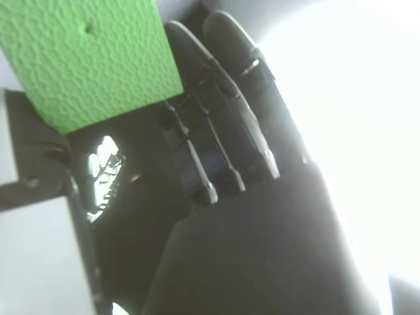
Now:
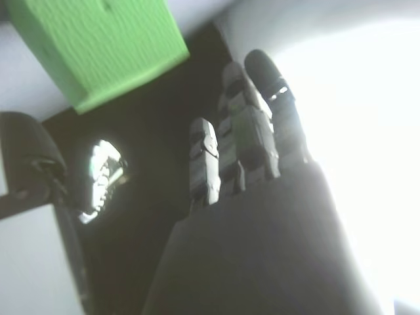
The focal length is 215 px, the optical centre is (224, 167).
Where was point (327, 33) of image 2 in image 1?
[326, 0]
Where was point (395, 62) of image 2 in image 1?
[404, 24]
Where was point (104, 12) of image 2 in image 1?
moved
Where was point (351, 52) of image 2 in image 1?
[354, 18]
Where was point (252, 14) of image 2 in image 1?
out of view
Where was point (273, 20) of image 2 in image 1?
out of view
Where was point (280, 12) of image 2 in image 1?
out of view
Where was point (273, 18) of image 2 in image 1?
out of view
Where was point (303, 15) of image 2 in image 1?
out of view
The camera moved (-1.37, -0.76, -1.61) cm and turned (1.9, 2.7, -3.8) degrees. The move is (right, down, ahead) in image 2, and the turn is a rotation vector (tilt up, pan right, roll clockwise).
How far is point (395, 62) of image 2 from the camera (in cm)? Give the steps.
In image 1: (404, 24)
Lens distortion: too large to triangulate
Depth ≈ 28.0 cm
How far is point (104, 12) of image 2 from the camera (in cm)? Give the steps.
In image 1: it moved, so can't triangulate
Depth ≈ 9.8 cm
